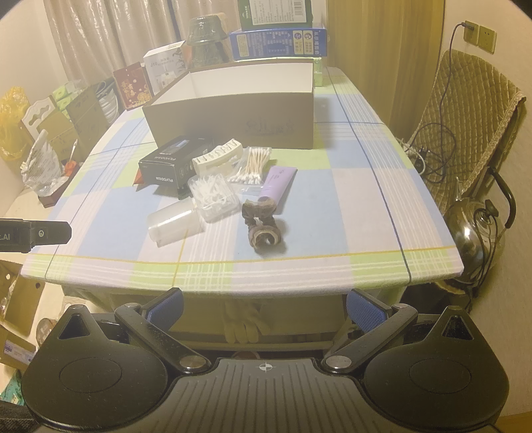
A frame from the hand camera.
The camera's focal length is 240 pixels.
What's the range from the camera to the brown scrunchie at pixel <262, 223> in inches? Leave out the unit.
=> 12.1
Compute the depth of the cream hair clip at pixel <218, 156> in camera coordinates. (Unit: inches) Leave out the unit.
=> 15.6
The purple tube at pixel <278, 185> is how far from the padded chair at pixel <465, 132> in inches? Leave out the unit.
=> 29.4
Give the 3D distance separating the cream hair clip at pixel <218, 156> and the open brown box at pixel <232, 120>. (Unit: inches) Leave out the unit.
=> 3.4
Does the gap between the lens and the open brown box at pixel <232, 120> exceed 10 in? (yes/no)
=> yes
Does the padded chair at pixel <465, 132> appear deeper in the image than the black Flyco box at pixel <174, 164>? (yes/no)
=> yes
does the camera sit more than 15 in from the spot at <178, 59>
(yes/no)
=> yes
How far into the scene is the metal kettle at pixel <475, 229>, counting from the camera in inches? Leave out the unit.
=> 18.6
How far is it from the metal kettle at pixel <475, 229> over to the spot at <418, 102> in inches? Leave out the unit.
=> 27.6
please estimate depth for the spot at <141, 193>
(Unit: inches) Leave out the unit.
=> 16.7
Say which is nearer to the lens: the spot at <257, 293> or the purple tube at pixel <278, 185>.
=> spot at <257, 293>
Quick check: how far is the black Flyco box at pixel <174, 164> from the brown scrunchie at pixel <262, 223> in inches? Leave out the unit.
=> 6.7
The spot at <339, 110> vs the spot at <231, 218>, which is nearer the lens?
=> spot at <231, 218>
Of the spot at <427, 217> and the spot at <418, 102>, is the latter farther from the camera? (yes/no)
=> yes
